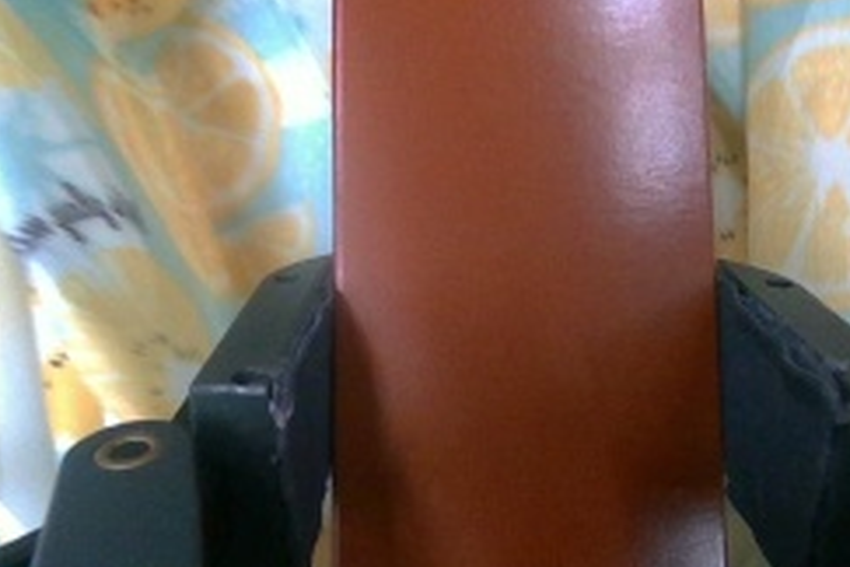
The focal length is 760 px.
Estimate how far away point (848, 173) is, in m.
0.12
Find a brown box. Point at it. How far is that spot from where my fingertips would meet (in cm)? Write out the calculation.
Where the fingertips would meet: at (506, 327), depth ~ 11.2 cm
Brown box: at (522, 285), depth ~ 9.1 cm
Ahead = object depth - fingertip depth = 9.1 - 11.2 = -2.1 cm
Right of the fingertips ~ 0.0 cm
Down from the fingertips ~ -0.6 cm
Total distance = sqrt(ahead**2 + right**2 + down**2) = sqrt((-2.1)**2 + 0.0**2 + (-0.6)**2) = 2.2 cm
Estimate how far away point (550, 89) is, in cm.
9.3
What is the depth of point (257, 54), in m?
0.17
